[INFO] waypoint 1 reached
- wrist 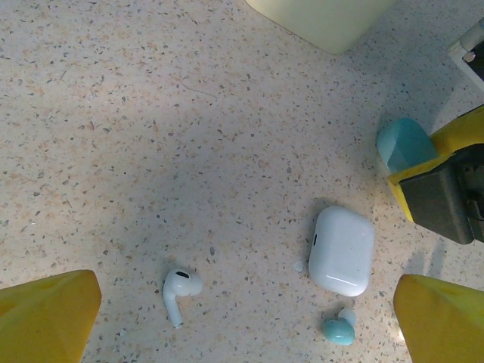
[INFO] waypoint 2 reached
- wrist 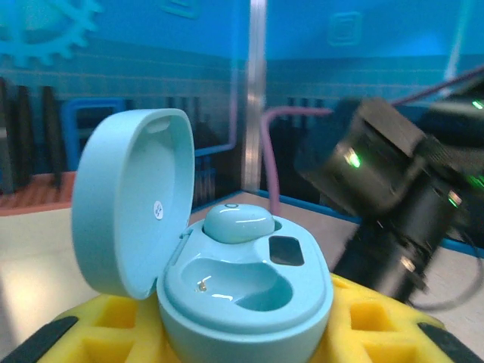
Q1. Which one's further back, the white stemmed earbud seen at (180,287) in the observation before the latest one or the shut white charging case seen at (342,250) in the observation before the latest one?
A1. the shut white charging case

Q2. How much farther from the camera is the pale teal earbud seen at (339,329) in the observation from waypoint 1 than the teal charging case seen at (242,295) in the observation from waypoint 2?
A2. 126 millimeters

